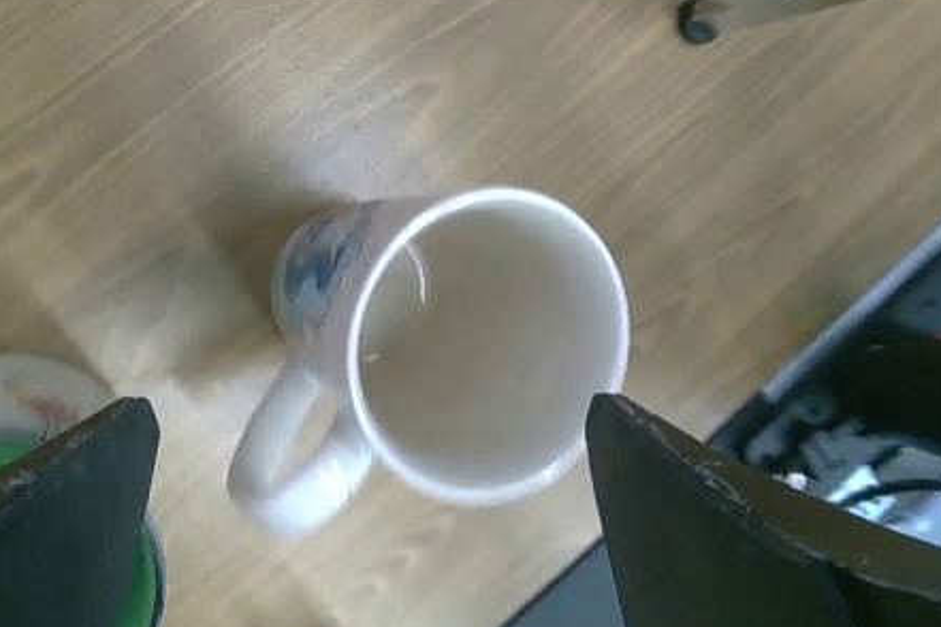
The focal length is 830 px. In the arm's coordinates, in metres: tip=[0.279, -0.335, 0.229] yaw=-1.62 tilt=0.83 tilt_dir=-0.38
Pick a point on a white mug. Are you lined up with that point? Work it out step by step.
White mug: at (402, 323)
Where the gripper would land if it went straight down: (201, 303)
Gap right in the image ≈ 0.090 m
Gap up in the image ≈ -0.013 m
Image right, in the arm's axes = (cos(yaw), sin(yaw)) = (cos(-1.62), sin(-1.62)) = (-0.049, -0.999)
Image up, in the arm's axes = (-sin(yaw), cos(yaw)) = (0.999, -0.049)
Move = gap right × image right + gap up × image up = 0.090 × (-0.049, -0.999) + (-0.013) × (0.999, -0.049) = (-0.017, -0.089) m
Target = tip + move = (0.279, -0.335) + (-0.017, -0.089) = (0.262, -0.424) m
Distance to move = √((-0.017)² + (-0.089)²) = 0.091 m
Lined up (within 0.02 m)? 0.091 ≥ 0.02, so no
